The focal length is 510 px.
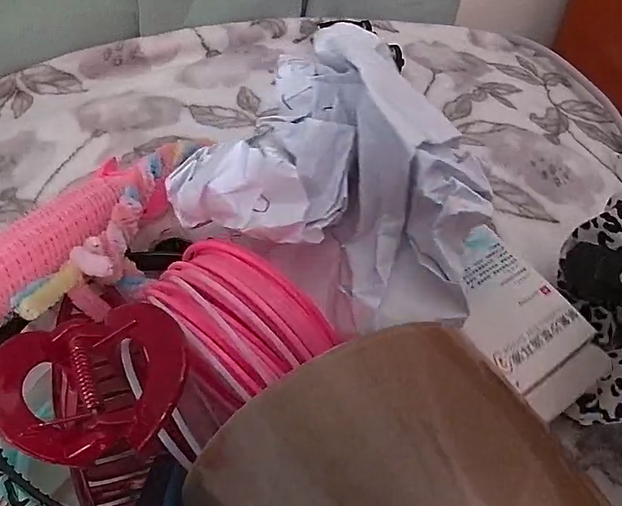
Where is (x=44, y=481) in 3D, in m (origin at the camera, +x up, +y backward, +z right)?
(-0.058, -0.108, -0.070)

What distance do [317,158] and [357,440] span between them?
0.07 metres

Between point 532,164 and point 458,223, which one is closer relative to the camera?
point 458,223

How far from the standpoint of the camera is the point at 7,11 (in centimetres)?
25.1

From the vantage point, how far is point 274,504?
0.07 m

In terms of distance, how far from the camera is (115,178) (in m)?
0.18

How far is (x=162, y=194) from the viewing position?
184 mm

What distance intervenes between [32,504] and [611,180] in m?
0.32

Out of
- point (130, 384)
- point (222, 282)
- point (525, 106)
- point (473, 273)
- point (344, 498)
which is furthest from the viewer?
point (525, 106)

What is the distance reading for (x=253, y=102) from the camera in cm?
27.7

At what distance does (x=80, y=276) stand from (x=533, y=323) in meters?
0.15

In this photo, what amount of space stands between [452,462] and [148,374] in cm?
6.5

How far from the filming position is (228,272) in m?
0.13

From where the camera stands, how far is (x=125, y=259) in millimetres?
167

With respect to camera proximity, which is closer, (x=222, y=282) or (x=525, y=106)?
(x=222, y=282)

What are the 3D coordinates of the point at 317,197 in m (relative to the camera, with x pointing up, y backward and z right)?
(0.014, -0.129, 0.002)

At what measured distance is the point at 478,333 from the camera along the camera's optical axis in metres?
0.16

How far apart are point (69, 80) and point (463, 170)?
0.27 meters

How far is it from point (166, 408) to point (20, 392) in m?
0.03

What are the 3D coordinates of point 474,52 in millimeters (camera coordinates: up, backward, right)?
(153, -343, 124)

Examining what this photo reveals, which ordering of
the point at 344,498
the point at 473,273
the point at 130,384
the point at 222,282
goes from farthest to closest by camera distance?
the point at 473,273 → the point at 222,282 → the point at 130,384 → the point at 344,498

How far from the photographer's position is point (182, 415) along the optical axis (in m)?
0.11

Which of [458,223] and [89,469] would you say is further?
[458,223]
